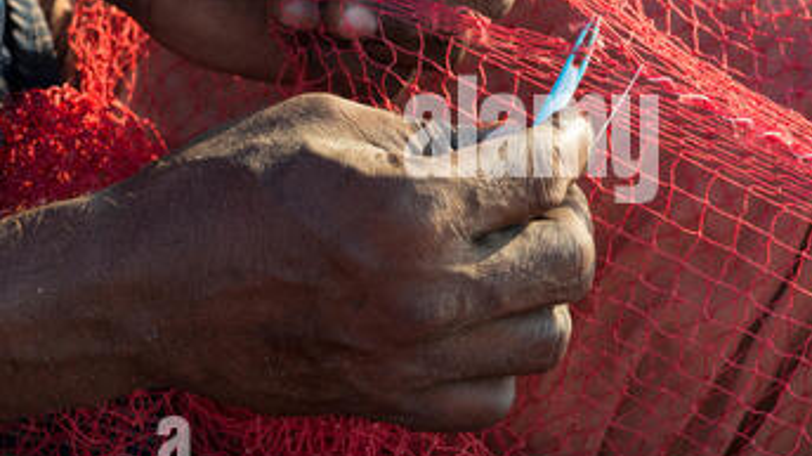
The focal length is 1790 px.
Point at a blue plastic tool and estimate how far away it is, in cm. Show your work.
Location: (572, 72)
Opposite edges: (539, 124), (598, 22)
Apparent size = sqrt((598 - 539)^2 + (124 - 22)^2) = 118 px
True size ≈ 2.8 cm
Depth = focal length * true size / apparent size = 1790 * 2.8 / 118 = 42.5 cm
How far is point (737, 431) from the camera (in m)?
0.47
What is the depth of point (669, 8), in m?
0.49
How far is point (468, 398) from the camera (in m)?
0.40
